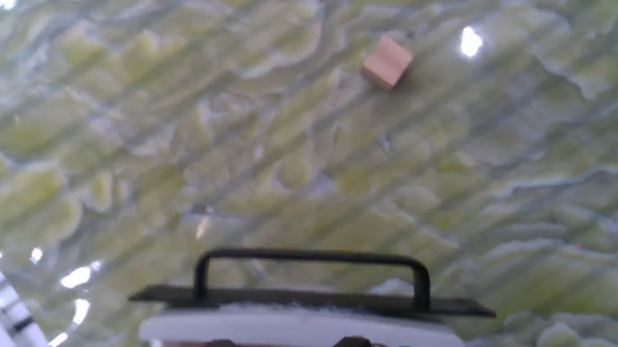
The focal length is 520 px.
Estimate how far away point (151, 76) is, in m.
0.455
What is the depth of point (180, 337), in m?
0.272
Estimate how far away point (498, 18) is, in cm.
44.4
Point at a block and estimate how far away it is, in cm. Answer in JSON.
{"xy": [387, 63], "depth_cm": 42.0}
